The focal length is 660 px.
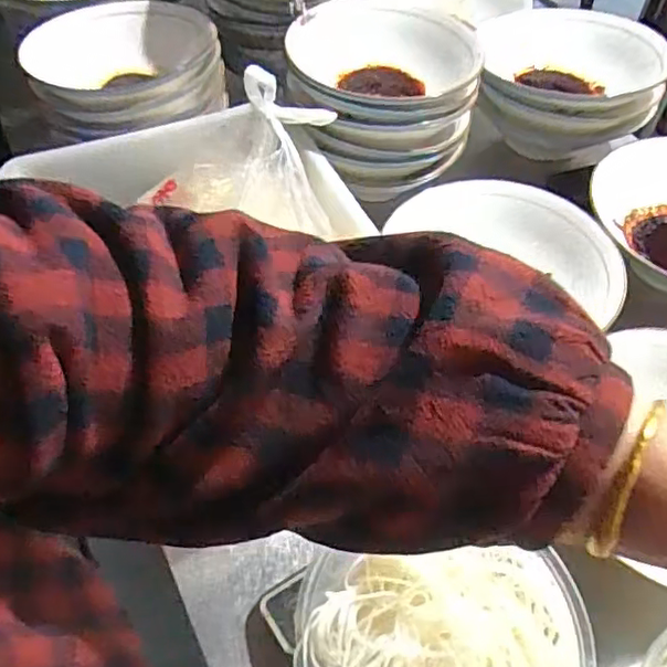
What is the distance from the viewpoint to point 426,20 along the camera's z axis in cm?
80.7

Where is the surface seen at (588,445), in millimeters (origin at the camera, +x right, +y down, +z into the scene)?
(80, 36, 203)

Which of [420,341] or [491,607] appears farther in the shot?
[491,607]

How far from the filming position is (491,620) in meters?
0.39

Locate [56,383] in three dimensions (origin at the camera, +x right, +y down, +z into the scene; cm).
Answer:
(-8.1, 1.5, 19.4)

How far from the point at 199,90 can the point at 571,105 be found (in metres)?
0.43

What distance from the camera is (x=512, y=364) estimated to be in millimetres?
200

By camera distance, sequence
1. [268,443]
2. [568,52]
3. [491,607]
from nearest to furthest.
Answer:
1. [268,443]
2. [491,607]
3. [568,52]

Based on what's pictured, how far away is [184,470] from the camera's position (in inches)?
9.00

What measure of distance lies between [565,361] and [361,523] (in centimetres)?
9.0

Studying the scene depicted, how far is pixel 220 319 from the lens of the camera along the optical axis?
215 millimetres

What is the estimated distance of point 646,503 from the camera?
0.20 metres

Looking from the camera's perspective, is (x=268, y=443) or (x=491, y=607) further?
(x=491, y=607)

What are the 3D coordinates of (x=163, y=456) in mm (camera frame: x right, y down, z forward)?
(-58, 43, 225)

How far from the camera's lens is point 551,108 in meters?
0.79

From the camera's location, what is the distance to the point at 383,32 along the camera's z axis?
0.81 m

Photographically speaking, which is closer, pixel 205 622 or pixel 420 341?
pixel 420 341

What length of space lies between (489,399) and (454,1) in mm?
1036

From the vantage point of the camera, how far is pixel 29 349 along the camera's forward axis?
0.18 metres

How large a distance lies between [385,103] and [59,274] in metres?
0.55

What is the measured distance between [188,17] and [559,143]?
0.50 meters

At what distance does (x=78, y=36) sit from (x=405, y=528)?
34.17 inches

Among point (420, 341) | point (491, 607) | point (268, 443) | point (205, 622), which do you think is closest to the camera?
point (420, 341)
